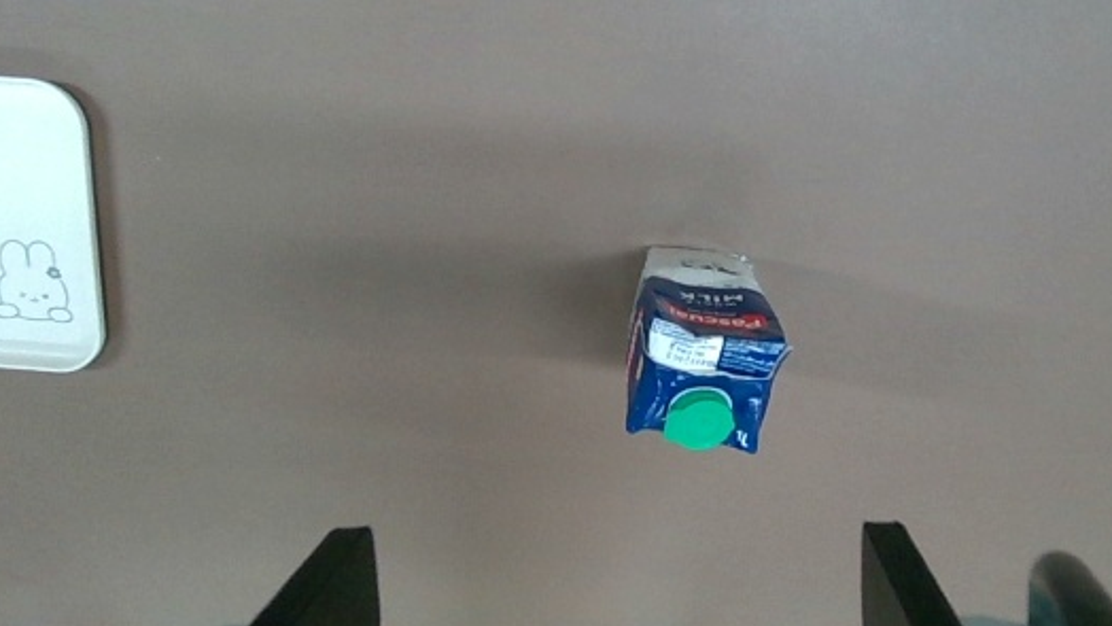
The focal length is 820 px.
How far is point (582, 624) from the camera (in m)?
0.669
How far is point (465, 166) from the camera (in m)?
0.586
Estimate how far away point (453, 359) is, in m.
0.620
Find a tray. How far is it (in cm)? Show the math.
Pixel: (43, 236)
Edges: (47, 83), (47, 370)
Size in pixels = 370 - 83 = 287 px
Real size ≈ 21.9 cm
Distance = focal length × real size / size in pixels = 820 × 21.9 / 287 = 62.6 cm
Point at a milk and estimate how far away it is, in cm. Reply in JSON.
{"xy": [707, 353], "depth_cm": 40.0}
